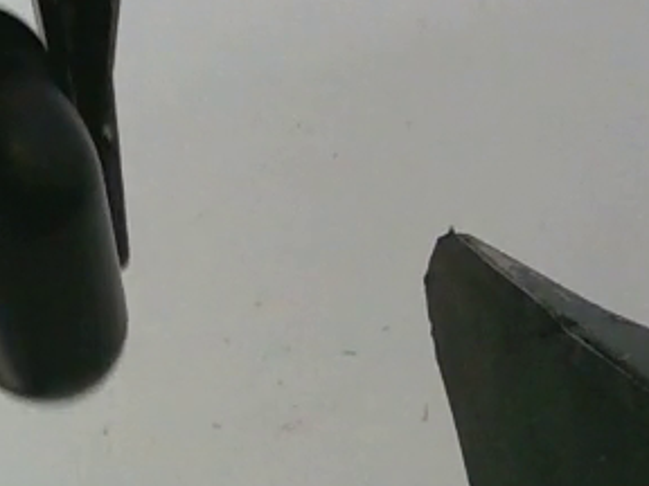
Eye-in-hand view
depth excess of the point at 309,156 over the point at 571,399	31.2 cm
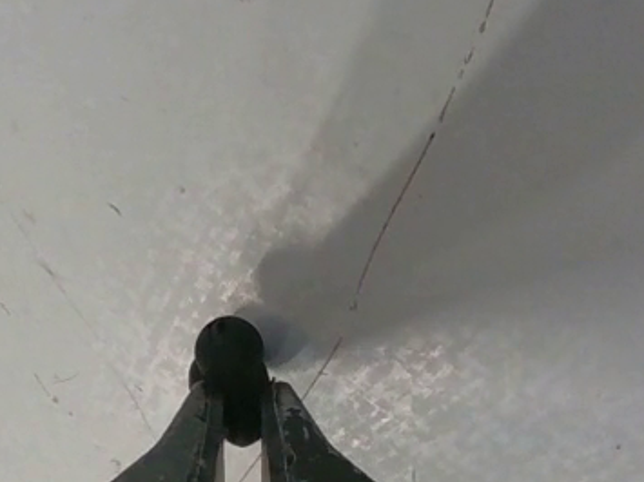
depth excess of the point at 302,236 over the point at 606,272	2.1 cm
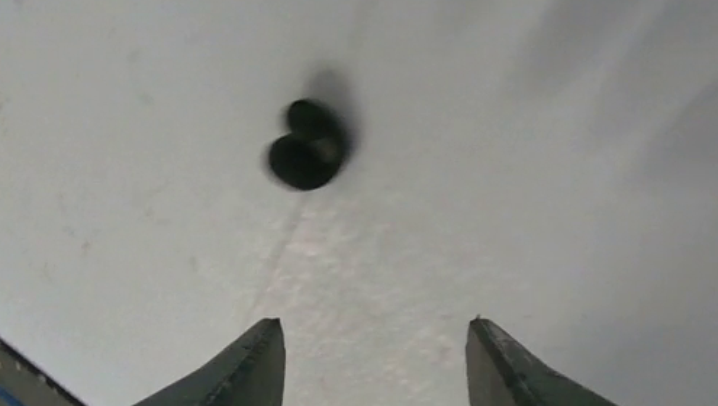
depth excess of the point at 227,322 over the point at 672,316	9.7 cm
